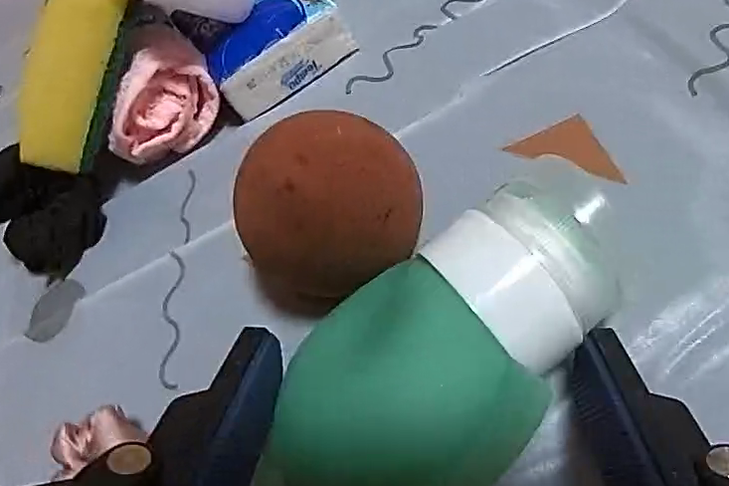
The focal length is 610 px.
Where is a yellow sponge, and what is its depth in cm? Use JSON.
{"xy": [69, 64], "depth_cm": 18.7}
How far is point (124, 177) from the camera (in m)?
0.223
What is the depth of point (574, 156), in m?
0.166
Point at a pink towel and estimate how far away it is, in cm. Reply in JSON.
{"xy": [168, 100], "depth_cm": 20.7}
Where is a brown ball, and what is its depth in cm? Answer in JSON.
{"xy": [328, 203], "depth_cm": 12.8}
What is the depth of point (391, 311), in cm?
10.6
